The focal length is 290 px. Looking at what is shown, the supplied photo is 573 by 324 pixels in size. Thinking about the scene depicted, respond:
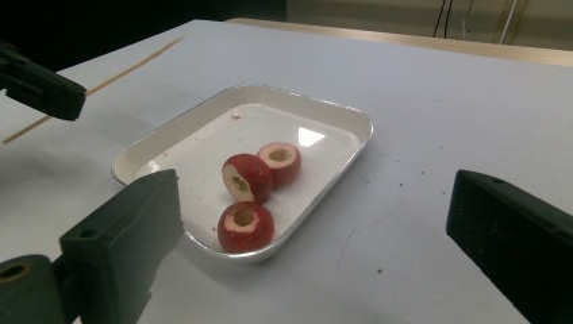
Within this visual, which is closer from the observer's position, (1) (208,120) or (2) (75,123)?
(1) (208,120)

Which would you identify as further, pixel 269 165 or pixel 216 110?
pixel 216 110

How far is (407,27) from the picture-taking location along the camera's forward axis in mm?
1317

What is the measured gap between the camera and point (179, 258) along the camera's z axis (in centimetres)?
16.3

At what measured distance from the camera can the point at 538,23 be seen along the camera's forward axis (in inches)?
41.89

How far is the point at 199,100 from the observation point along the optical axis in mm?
308

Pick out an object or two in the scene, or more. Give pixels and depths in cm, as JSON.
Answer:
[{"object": "skewer", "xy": [102, 85], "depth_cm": 37.2}, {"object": "tray", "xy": [352, 118], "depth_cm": 22.6}]

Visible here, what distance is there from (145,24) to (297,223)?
75.3 cm

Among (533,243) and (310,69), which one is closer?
(533,243)

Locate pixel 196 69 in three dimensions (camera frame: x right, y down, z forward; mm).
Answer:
(-115, -118, 376)

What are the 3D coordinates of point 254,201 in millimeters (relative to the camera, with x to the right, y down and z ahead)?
(-18, 23, 165)

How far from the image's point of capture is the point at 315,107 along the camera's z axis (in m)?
0.245

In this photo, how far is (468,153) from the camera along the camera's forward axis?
0.202m

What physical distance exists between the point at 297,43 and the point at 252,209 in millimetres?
315

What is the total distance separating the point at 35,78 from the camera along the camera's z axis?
0.605ft

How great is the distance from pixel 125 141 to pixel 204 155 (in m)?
0.091

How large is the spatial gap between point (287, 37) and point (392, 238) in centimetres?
36.1

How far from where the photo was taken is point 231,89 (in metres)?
0.278
